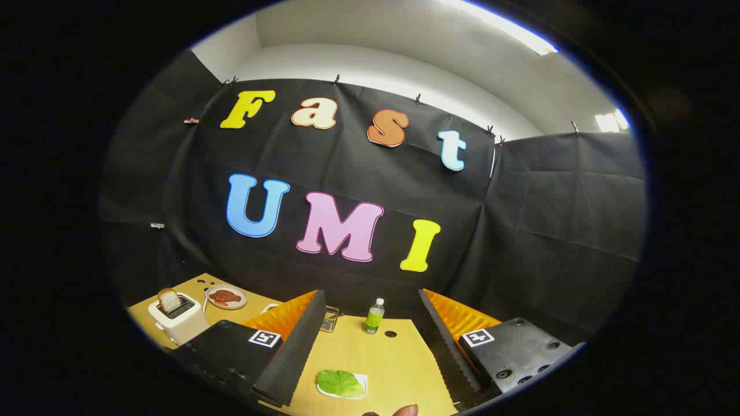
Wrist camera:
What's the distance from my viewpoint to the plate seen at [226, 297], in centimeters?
About 56.8 centimeters.

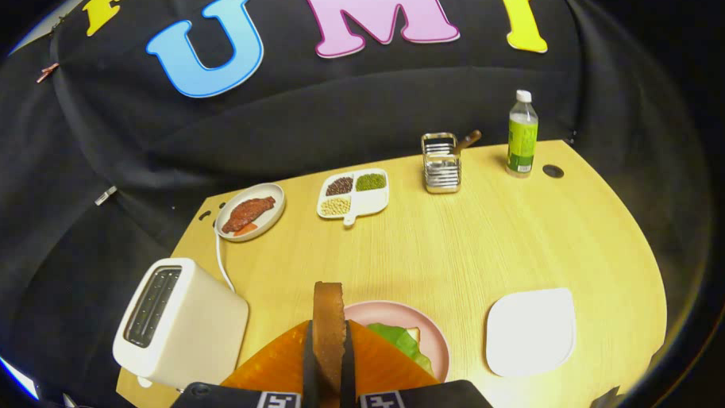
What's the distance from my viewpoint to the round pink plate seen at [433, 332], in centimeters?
About 30.0 centimeters.

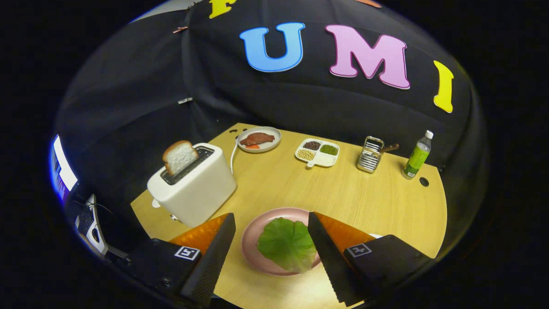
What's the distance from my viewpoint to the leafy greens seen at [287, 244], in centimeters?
About 26.9 centimeters.

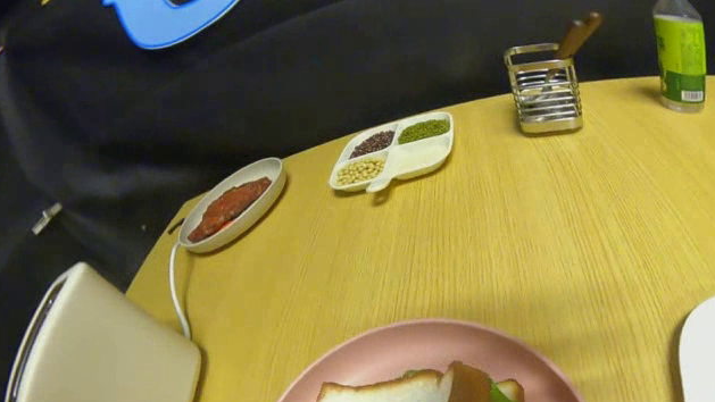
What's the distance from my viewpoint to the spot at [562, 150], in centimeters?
About 35.4 centimeters.

